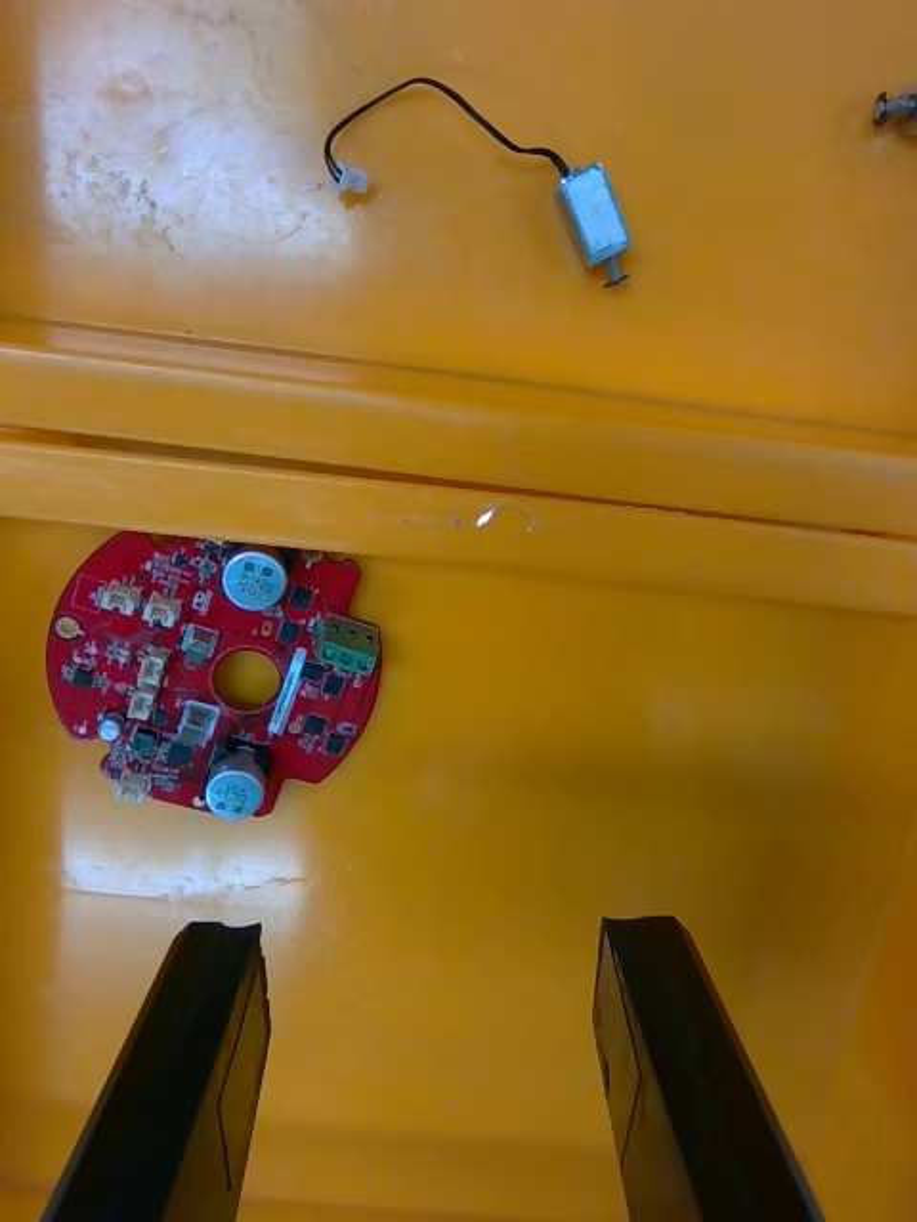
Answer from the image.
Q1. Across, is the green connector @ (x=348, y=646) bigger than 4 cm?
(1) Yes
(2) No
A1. 2

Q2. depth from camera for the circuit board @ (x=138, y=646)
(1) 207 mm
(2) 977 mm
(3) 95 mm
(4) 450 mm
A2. 1

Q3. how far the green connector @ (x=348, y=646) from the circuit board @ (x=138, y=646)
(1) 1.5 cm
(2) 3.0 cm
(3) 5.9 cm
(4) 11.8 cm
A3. 3

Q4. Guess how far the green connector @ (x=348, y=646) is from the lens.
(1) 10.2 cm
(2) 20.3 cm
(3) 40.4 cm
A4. 2

